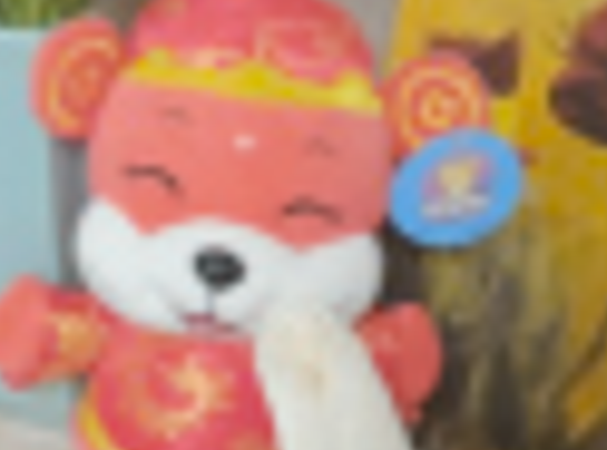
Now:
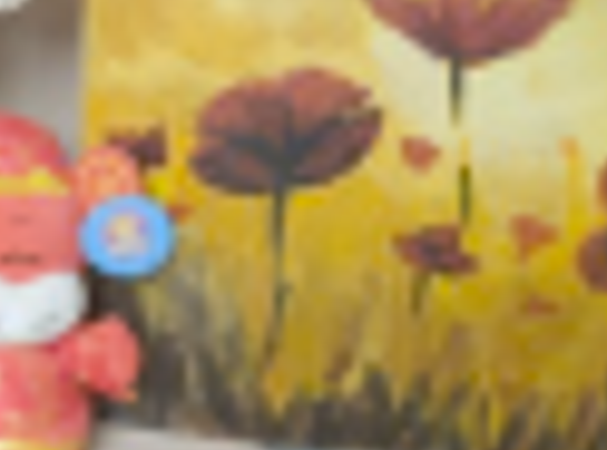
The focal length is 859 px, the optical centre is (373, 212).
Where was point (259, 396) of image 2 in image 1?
[559, 415]
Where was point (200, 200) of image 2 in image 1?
[552, 148]
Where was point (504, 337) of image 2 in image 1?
out of view
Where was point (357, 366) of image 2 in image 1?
out of view
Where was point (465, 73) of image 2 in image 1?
out of view
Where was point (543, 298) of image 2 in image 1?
out of view
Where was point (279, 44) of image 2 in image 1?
out of view
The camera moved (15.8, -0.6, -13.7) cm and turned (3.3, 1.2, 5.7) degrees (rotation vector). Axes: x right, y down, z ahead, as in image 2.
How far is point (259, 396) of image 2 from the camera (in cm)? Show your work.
Same point in image 1: (559, 415)
Lens distortion: too large to triangulate
Depth by eye ≈ 51.8 cm
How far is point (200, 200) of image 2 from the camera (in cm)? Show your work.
Same point in image 1: (552, 148)
Lens distortion: small
Corrected for the turn = (552, 148) rotated by (-3.3, -1.2, -5.7) degrees = (528, 181)
Disparity in x = 528 - 200 = 328 px
Pixels from centre = 528 - 373 = 155 px
Depth = (focal length × move right - pixels from centre × move ahead) / disparity = (859 × 15.8 - 155 × (-13.7)) / 328 = (13572.2 - (-2123.5)) / 328 = 15695.7 / 328 = 47.9 cm
